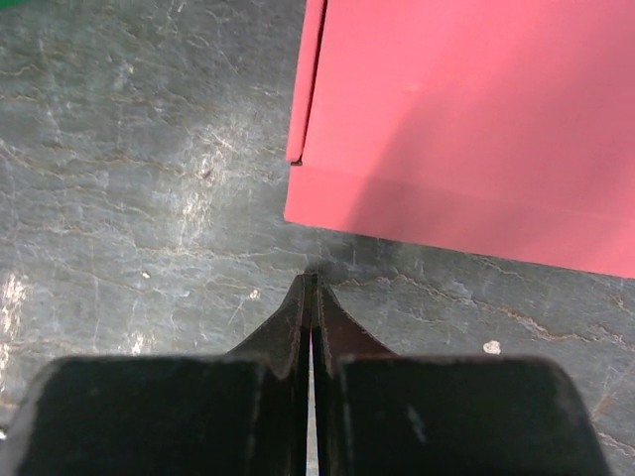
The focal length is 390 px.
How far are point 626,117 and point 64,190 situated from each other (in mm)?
191

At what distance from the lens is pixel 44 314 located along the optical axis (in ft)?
0.549

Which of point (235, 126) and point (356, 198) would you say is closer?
point (356, 198)

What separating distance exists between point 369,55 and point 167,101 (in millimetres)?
77

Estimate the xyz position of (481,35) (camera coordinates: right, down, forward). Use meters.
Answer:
(0.044, -0.054, 0.101)

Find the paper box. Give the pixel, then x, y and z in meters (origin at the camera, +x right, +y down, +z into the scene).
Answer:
[466,119], at (0.042, -0.033, 0.108)

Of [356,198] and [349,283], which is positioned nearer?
[356,198]

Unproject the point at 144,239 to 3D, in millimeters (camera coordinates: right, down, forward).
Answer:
(-68, 0, 154)

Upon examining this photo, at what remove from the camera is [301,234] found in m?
0.149

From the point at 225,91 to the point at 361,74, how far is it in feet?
0.179

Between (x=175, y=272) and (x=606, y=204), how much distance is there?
0.495ft

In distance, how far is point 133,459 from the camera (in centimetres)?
2.9

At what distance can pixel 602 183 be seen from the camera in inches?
4.37

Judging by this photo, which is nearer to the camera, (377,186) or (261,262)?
(377,186)

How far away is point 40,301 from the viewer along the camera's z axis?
166 millimetres

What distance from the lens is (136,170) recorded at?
147 mm

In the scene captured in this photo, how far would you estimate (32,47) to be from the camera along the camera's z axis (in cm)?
13.7

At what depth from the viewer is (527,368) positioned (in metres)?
0.034
